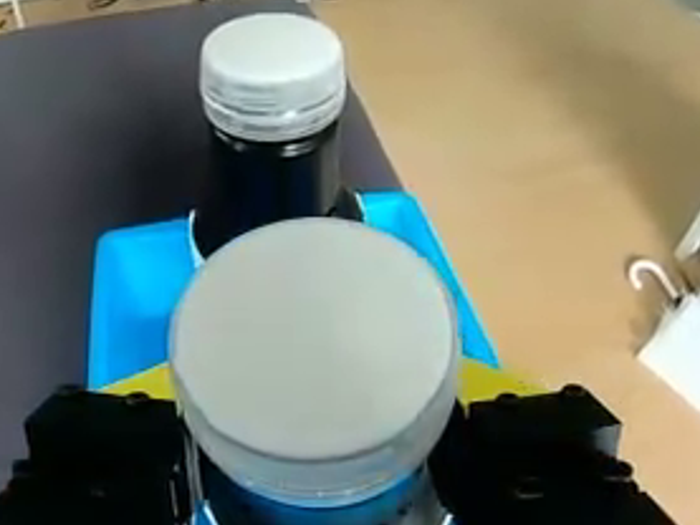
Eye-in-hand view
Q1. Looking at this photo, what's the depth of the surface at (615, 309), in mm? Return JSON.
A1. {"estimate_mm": 1275}

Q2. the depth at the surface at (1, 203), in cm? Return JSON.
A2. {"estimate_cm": 35.6}

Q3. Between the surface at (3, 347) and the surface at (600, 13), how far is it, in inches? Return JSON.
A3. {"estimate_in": 114.2}

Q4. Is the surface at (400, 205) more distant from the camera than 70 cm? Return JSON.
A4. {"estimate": false}

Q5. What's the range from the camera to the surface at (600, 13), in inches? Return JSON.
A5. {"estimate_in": 92.8}

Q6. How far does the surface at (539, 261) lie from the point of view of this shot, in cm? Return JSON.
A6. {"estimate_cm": 137.6}

